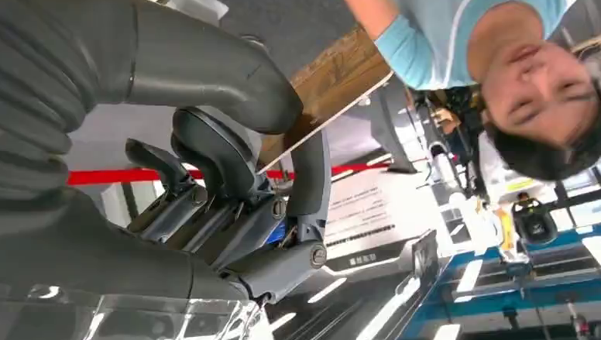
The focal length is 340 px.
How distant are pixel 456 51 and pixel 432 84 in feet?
0.248

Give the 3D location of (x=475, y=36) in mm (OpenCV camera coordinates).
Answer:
(318, -244, 614)

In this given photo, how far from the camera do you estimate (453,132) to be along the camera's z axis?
1849mm

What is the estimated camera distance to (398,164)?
2872mm

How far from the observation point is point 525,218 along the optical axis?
164.8 centimetres

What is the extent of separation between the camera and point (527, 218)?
1.646 meters

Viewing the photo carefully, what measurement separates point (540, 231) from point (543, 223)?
43 millimetres

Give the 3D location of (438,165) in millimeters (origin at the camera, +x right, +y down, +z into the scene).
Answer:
(746, -24, 1814)

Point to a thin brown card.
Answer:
(333, 77)

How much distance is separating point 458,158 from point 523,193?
0.347 m

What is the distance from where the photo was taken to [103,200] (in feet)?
10.362

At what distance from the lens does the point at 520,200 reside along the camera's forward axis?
1652 mm

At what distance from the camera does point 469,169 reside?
177.3 cm

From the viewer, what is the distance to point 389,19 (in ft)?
2.028
